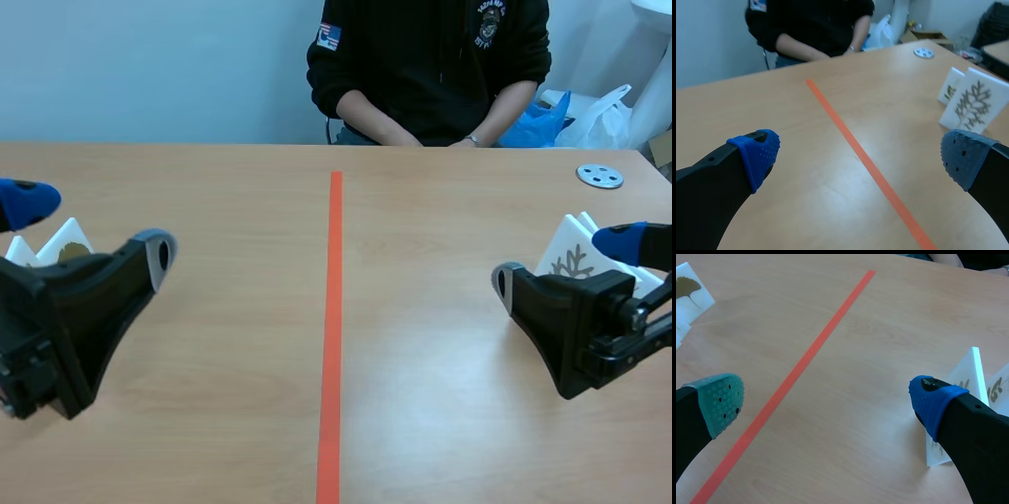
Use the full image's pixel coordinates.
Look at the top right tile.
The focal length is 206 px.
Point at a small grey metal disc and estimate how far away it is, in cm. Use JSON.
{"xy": [924, 52], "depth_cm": 76.3}
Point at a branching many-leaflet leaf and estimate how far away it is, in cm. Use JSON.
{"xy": [973, 100], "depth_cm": 42.4}
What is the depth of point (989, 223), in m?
0.341
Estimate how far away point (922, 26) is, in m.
2.139
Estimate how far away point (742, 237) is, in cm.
30.7
